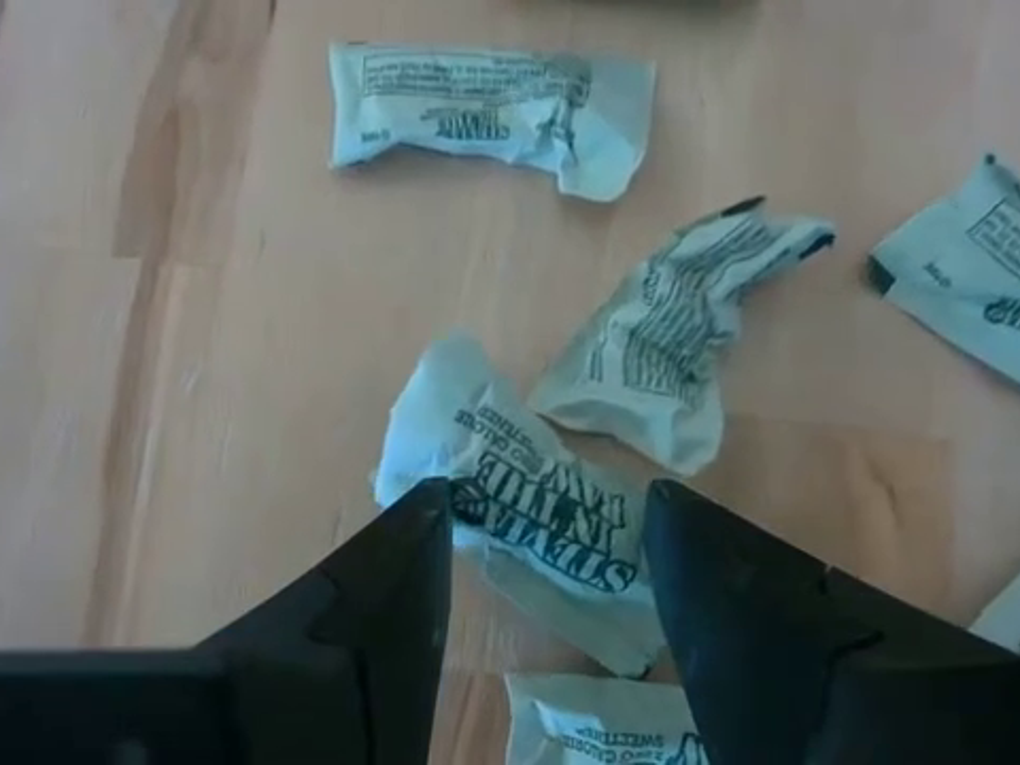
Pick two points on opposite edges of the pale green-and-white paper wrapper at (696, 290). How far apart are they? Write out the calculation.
Actual span ≈ 4.5 cm
Edges: (617, 435), (744, 203)
Apparent span = √((744 - 617)² + (435 - 203)²) = 264 px
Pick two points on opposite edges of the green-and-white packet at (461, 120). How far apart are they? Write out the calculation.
Actual span ≈ 5.5 cm
Edges: (337, 114), (649, 130)
Apparent span = √((649 - 337)² + (130 - 114)²) = 312 px
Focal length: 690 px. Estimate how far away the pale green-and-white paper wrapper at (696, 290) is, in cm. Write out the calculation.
Distance = focal length × actual span / apparent span = 690 × 4.5 / 264 = 11.8 cm
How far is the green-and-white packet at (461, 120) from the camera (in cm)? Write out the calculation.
Distance = focal length × actual span / apparent span = 690 × 5.5 / 312 = 12.2 cm
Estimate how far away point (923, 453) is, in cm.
11.5
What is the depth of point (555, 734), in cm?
10.9
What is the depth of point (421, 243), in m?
0.124
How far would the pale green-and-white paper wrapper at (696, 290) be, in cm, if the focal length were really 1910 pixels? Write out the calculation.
Distance = focal length × actual span / apparent span = 1910 × 4.5 / 264 = 32.6 cm
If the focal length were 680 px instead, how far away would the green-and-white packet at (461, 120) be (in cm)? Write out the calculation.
Distance = focal length × actual span / apparent span = 680 × 5.5 / 312 = 12.0 cm
